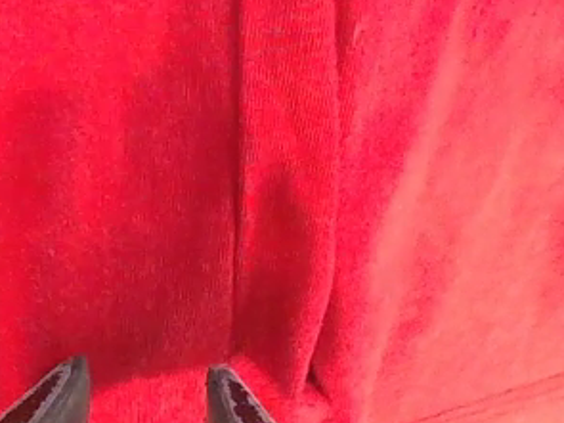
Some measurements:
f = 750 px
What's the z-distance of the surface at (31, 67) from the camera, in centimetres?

12.5

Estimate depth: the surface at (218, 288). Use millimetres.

153

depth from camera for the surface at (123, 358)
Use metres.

0.149

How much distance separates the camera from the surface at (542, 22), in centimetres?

17.0

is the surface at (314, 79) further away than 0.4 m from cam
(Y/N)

N

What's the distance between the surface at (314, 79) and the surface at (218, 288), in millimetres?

45

